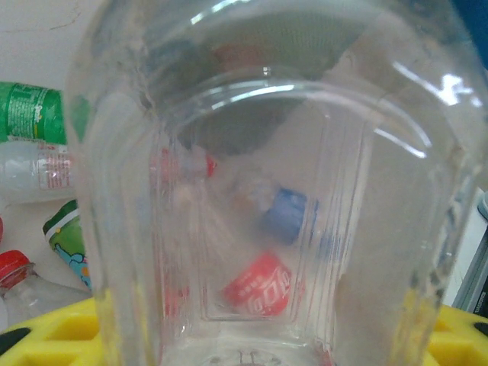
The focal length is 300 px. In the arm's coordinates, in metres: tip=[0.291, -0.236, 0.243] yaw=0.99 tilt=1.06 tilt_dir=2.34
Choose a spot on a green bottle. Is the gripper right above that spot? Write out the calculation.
Green bottle: at (31, 110)
Where the gripper would land: (163, 347)
Offset right in the picture ≈ -0.153 m
Offset up in the picture ≈ 0.184 m
Picture right, in the arm's axes = (cos(yaw), sin(yaw)) = (cos(0.99), sin(0.99)) = (0.549, 0.836)
Picture up, in the arm's axes = (-sin(yaw), cos(yaw)) = (-0.836, 0.549)
Move = offset right × picture right + offset up × picture up = -0.153 × (0.549, 0.836) + 0.184 × (-0.836, 0.549) = (-0.238, -0.027) m
New position = tip + move = (0.291, -0.236) + (-0.238, -0.027) = (0.053, -0.263) m
Distance to move = √((-0.238)² + (-0.027)²) = 0.240 m
Lined up (within 0.02 m)? 0.240 ≥ 0.02, so no
